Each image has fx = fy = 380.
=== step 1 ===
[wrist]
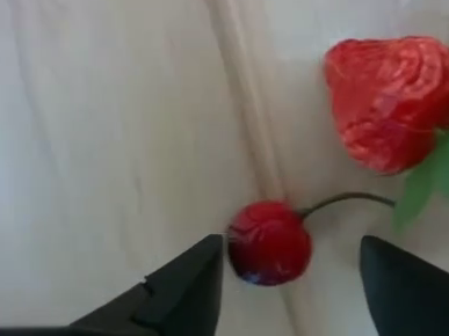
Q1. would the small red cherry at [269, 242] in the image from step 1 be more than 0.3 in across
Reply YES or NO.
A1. YES

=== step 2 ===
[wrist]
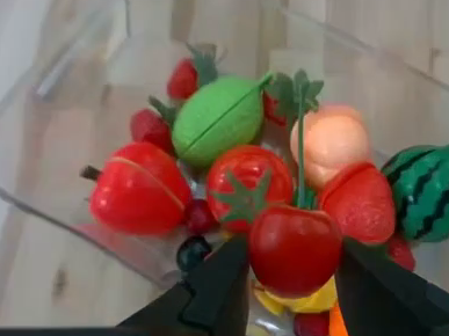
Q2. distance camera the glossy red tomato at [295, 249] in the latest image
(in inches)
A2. 4 in

